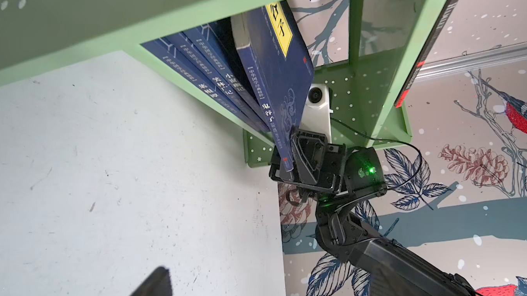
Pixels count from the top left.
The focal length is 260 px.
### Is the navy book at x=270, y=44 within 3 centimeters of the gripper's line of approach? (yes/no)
No.

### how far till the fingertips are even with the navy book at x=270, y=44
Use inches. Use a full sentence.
Along the tool axis, the navy book at x=270, y=44 sits beyond the tool tip by 6.7 inches.

